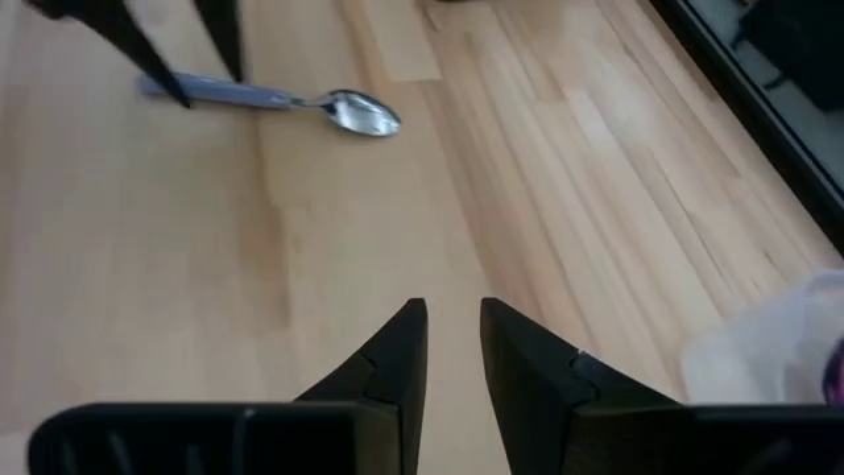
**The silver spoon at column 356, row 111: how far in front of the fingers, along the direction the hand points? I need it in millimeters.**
Something like 197 mm.

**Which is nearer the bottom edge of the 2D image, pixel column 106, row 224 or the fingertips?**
The fingertips are nearer the bottom of the 2D image than pixel column 106, row 224.

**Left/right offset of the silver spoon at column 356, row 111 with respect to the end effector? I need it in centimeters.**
Maybe 5.2 cm to the left.

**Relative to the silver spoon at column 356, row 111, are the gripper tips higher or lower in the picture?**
In the picture, the gripper tips appear lower than the silver spoon at column 356, row 111.

